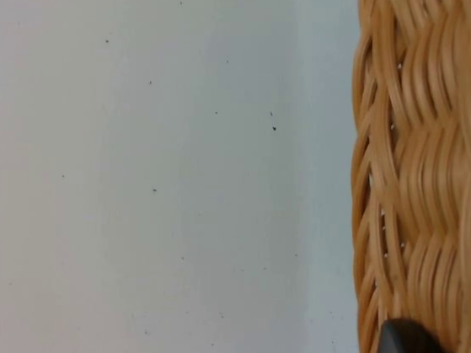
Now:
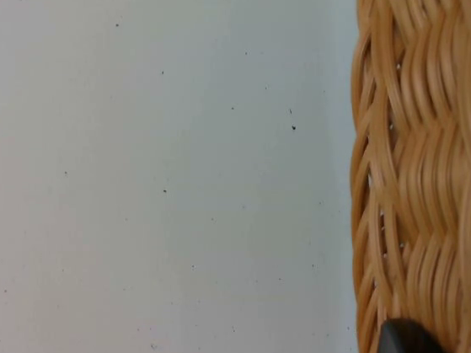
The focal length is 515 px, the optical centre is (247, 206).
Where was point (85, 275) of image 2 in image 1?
[87, 270]
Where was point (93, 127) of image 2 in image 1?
[90, 134]
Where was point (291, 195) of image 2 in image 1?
[276, 190]
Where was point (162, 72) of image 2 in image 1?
[152, 82]
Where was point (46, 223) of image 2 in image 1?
[50, 223]
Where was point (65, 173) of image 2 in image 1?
[66, 176]
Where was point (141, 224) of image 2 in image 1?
[137, 221]
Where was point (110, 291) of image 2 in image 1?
[111, 284]
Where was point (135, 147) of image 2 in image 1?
[129, 151]
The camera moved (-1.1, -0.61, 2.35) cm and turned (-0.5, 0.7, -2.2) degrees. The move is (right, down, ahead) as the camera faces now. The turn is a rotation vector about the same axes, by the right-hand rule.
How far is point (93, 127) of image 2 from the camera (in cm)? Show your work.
Match in image 1: (90, 134)
Lens distortion: small
Corrected for the turn = (90, 134) rotated by (0.5, -0.7, 2.2) degrees = (86, 123)
Parallax in x = 86 - 93 = -7 px, too small to triangulate
Depth by eye: about 26.8 cm
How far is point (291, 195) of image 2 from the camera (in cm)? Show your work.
Match in image 1: (276, 190)
Lens distortion: small
Corrected for the turn = (276, 190) rotated by (0.5, -0.7, 2.2) degrees = (270, 187)
Parallax in x = 270 - 291 = -21 px
Pixels from centre = 270 - 247 = 23 px
Depth = (focal length * move right - pixels from centre * move ahead) / parallax = (515 * (-1.1) - 23 * 2.35) / (-21) = (-566.5 - 54.05) / (-21) = -620.55 / (-21) = 29.5 cm
